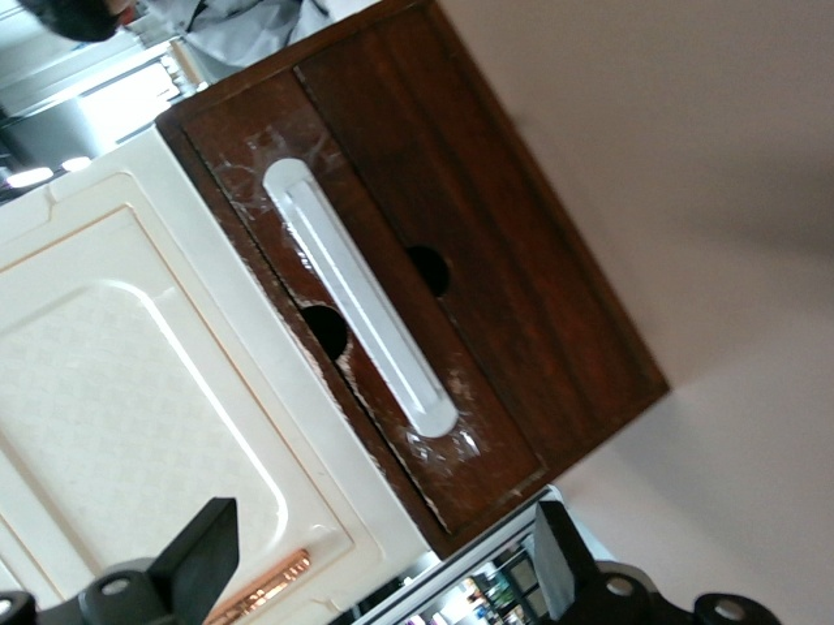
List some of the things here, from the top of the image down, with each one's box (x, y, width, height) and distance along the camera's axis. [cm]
brown wooden drawer cabinet: [159, 0, 508, 555], 36.1 cm
white plastic handle: [263, 159, 194, 279], 30.1 cm
white cabinet door: [0, 168, 424, 454], 31.4 cm
copper metal handle: [203, 549, 108, 76], 32.4 cm

